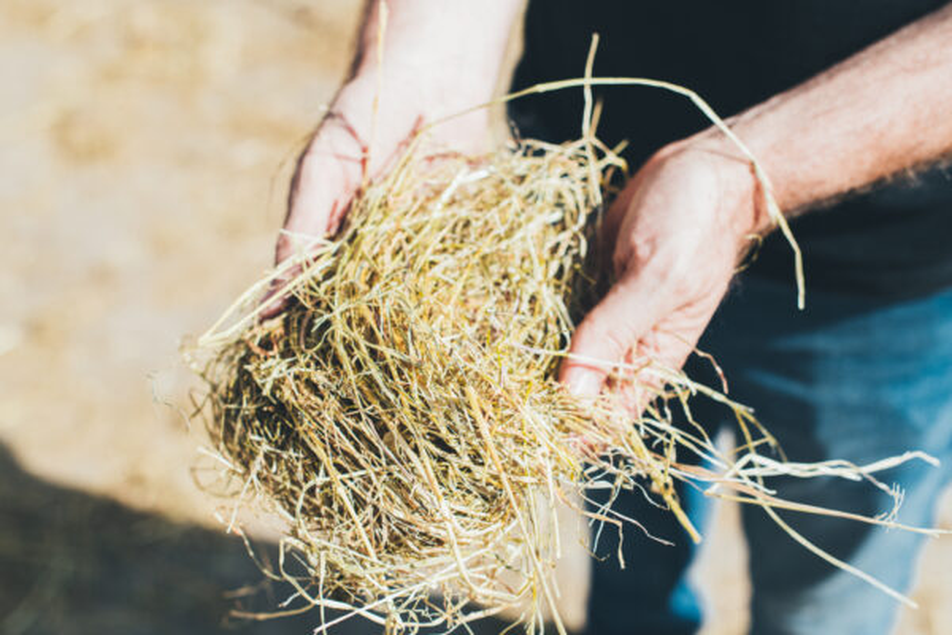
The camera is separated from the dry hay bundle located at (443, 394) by 26.0 in.
